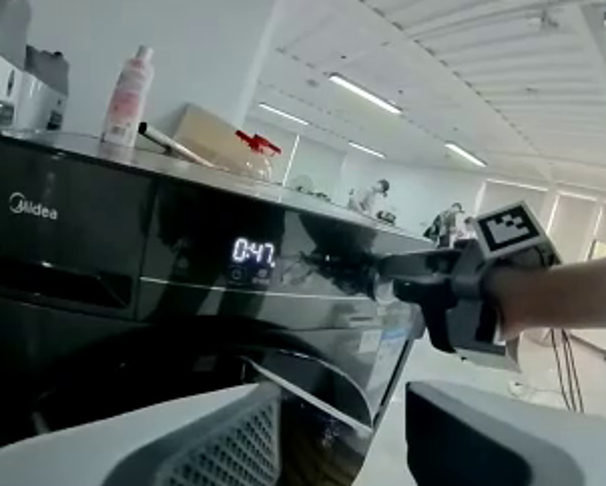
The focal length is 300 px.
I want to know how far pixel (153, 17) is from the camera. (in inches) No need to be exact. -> 49 in from the camera.
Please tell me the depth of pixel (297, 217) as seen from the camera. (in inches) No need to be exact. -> I'd estimate 12 in.
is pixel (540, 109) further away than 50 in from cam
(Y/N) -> Y.
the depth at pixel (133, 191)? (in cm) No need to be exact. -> Pixel (133, 191) sits about 25 cm away.
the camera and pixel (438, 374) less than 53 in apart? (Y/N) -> N.
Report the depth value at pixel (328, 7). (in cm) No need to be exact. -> Looks like 223 cm.
